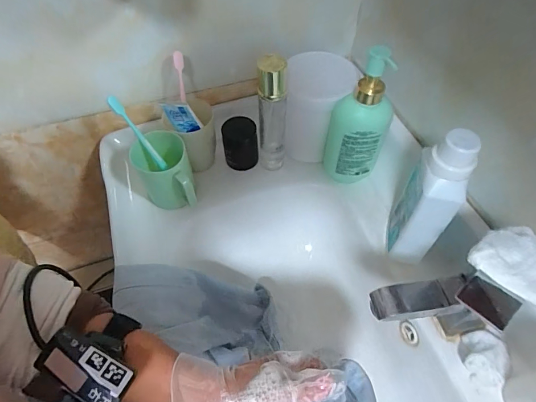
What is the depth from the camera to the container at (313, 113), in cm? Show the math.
Edges: (338, 54), (289, 156)
Real span across the line of sight ~ 17.9 cm
Span in pixels = sqrt((338 - 289)**2 + (156 - 54)**2) = 113 px
Focal length ~ 360 px
Distance from the camera = focal length * real span / span in pixels = 360 * 17.9 / 113 = 57.0 cm
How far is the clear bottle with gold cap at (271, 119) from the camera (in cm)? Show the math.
Edges: (271, 54), (271, 170)
Real span across the line of sight ~ 17.4 cm
Span in pixels = 170 - 54 = 116 px
Distance from the camera = focal length * real span / span in pixels = 360 * 17.4 / 116 = 54.0 cm
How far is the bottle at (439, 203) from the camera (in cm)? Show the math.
Edges: (469, 129), (398, 259)
Real span across the line of sight ~ 17.7 cm
Span in pixels = sqrt((469 - 398)**2 + (259 - 129)**2) = 148 px
Distance from the camera = focal length * real span / span in pixels = 360 * 17.7 / 148 = 43.1 cm
